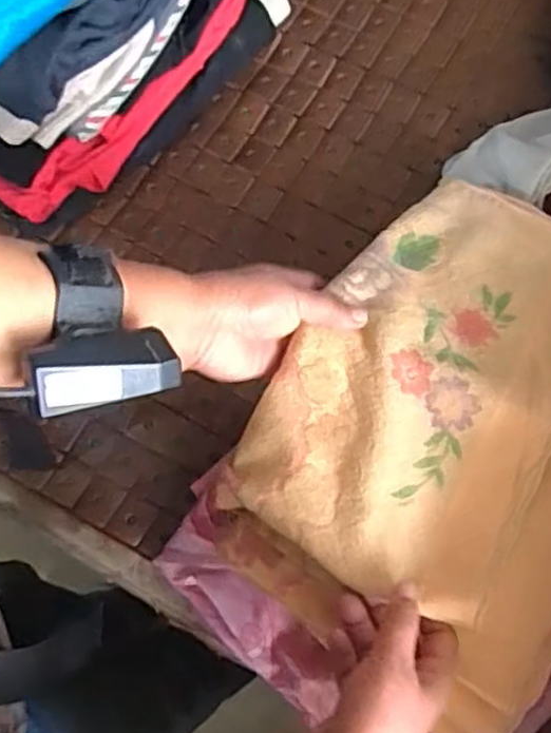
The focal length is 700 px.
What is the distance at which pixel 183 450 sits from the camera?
0.602 m

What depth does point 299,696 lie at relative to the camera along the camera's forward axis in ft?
1.558

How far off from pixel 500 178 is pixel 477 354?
0.638ft

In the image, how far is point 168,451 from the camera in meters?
0.604

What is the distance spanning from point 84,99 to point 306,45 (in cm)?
23.3

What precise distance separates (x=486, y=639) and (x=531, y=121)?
458 mm

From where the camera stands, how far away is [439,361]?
0.473 meters

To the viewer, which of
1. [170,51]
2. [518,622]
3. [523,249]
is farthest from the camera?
[170,51]

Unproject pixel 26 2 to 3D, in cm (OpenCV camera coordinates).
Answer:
(-13.9, -21.2, 45.8)

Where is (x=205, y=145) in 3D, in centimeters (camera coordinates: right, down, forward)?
(-5.7, -20.3, 68.7)

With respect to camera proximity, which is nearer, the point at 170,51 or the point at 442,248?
the point at 442,248

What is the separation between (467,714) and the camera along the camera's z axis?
434 millimetres

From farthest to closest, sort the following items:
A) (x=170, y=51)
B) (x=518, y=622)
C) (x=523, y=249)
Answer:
(x=170, y=51), (x=523, y=249), (x=518, y=622)

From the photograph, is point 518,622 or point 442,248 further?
point 442,248

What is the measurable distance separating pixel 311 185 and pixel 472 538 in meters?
0.368

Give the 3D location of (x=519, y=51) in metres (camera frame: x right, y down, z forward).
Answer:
(0.236, -0.297, 0.655)

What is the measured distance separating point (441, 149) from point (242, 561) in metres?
0.413

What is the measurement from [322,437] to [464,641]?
16.0 cm

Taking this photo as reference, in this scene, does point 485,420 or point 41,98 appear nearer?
point 485,420

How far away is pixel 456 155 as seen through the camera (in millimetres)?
627

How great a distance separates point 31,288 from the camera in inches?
14.61

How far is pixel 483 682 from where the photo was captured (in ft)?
1.361

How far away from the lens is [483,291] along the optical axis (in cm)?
51.0
